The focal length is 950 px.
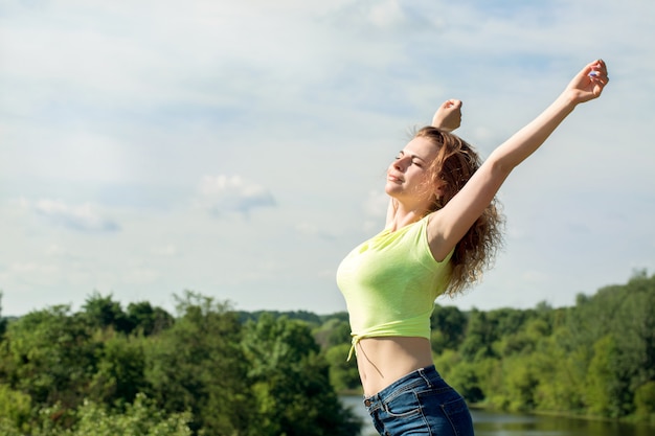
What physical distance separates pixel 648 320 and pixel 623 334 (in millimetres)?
1572

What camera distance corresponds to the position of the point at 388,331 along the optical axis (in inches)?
102

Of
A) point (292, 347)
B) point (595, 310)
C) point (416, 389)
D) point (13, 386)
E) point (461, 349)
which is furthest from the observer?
point (461, 349)

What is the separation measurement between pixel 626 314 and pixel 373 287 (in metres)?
50.2

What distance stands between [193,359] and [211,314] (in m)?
1.96

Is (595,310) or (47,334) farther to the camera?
(595,310)

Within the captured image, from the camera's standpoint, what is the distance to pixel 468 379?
6888cm

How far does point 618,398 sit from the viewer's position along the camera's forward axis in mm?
50938

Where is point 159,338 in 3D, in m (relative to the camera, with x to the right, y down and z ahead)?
(-6.78, 4.86, 38.53)

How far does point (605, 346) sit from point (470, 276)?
50.8 m

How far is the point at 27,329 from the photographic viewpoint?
38031 mm

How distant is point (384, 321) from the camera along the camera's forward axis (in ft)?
8.55

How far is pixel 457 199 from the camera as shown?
2.52m

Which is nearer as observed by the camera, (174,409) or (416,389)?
(416,389)

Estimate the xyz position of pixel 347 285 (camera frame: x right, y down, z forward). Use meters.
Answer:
(0.06, 0.19, 2.69)

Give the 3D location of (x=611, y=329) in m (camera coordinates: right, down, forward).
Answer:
(15.46, 6.09, 51.91)

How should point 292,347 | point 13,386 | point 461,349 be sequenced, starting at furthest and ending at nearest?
point 461,349 > point 292,347 > point 13,386

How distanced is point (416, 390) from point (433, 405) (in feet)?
0.19

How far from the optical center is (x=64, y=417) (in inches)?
1016

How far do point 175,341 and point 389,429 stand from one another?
33739 millimetres

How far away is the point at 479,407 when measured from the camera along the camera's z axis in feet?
218

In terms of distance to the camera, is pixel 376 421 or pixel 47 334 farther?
pixel 47 334

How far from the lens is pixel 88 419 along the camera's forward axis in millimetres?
19359
